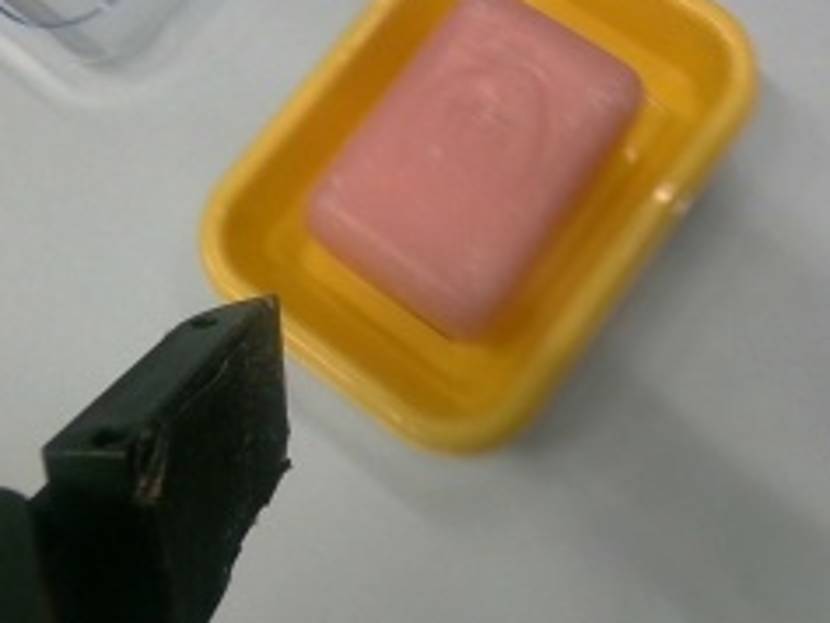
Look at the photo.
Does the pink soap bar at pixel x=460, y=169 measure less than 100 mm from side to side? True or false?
True.
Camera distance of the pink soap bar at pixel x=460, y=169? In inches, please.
6.9 in.
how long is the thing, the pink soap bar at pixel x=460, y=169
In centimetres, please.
7.6 cm.
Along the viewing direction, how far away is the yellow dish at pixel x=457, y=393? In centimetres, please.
18.0 cm.
